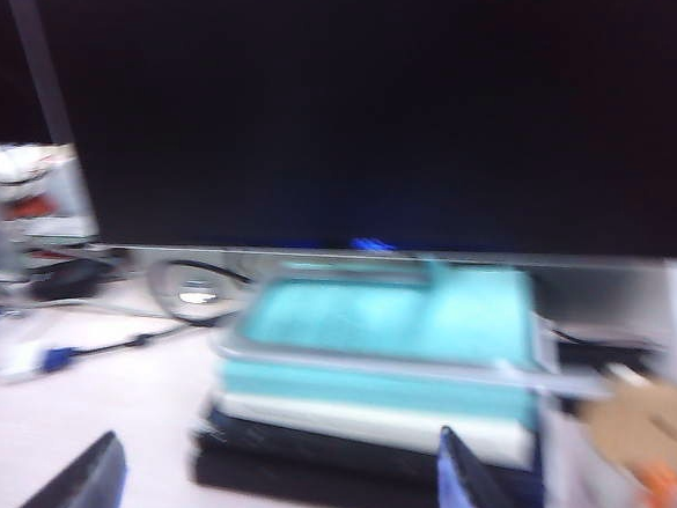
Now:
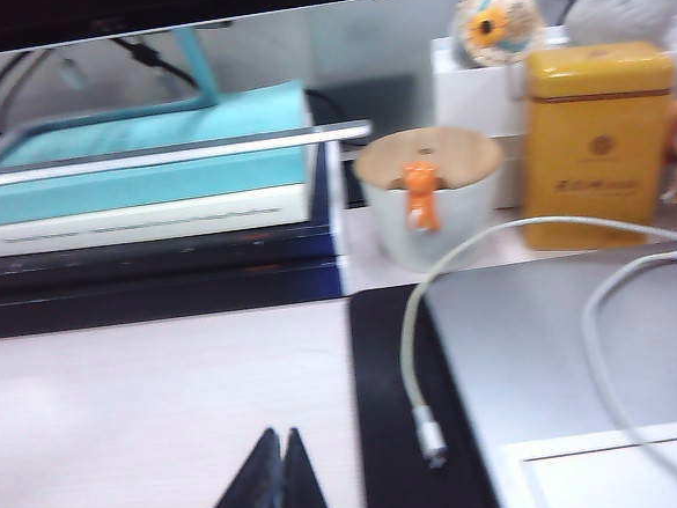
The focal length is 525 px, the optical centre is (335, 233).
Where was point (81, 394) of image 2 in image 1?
out of view
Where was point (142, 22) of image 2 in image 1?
[399, 247]
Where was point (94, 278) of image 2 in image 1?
[317, 465]
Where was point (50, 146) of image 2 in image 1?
[290, 311]
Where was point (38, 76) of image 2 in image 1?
hidden
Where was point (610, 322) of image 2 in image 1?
out of view
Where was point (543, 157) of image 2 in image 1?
out of view
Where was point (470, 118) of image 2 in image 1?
out of view
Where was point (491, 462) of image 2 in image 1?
out of view
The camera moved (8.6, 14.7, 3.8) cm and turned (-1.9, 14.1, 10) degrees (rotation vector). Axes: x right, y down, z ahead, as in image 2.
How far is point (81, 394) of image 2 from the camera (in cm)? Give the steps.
Same point in image 1: out of view, so can't triangulate
Estimated depth ~ 32.9 cm
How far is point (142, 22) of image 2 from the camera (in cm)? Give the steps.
Same point in image 1: (399, 247)
Lens distortion: small
With the camera's turn undone = (399, 247) rotated by (1.9, -14.1, -10) degrees = (270, 230)
Disparity in y = 230 - 22 = 208 px
Pixels from centre = 230 - 233 = -3 px
Depth = (focal length * move down - pixels from centre * move ahead) / disparity = (525 * 14.7 - (-3) * 3.8) / 208 = (7717.5 - (-11.4)) / 208 = 7728.9 / 208 = 37.2 cm
